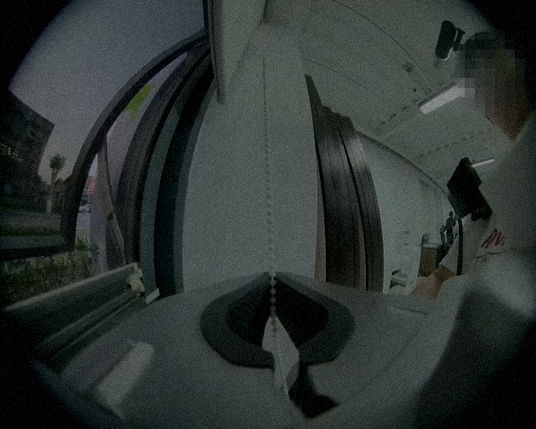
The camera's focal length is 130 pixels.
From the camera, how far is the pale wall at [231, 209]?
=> 8.3in
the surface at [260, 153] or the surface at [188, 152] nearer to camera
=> the surface at [188, 152]
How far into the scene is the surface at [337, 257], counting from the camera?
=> 11.7in
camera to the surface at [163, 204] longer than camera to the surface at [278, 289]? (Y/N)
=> Y
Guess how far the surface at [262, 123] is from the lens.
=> 9.2in
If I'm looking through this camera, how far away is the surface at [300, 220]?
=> 9.0in
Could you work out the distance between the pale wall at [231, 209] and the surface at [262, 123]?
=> 7.5in
